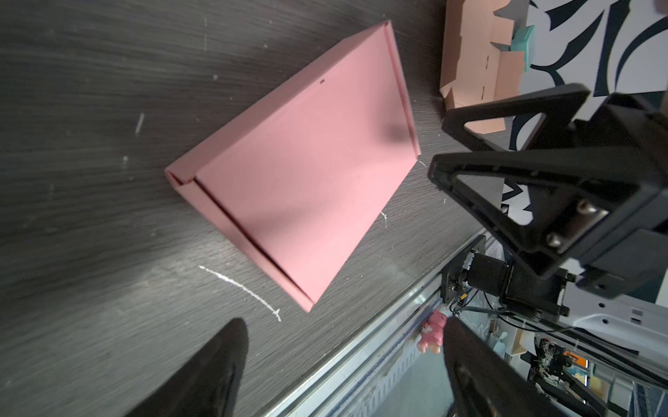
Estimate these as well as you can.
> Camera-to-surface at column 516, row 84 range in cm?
40.7 cm.
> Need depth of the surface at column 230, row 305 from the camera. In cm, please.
15.4 cm.
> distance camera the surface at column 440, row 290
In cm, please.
40.5 cm.
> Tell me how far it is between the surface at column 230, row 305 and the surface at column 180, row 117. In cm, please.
11.0 cm.
